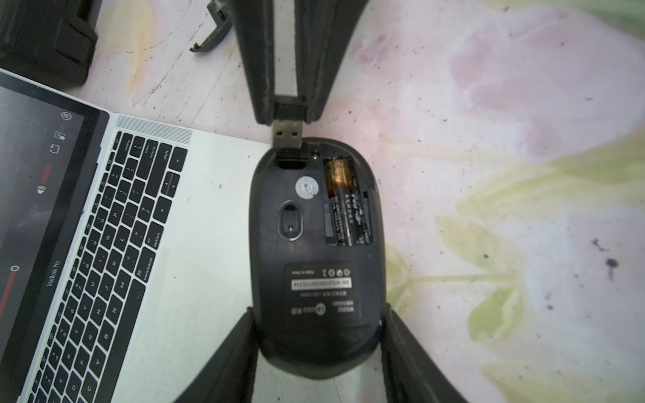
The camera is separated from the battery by 9.3 centimetres.
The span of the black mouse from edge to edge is 5.3 centimetres.
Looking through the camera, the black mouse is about 8.5 centimetres away.
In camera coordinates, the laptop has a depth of 15.1 centimetres.
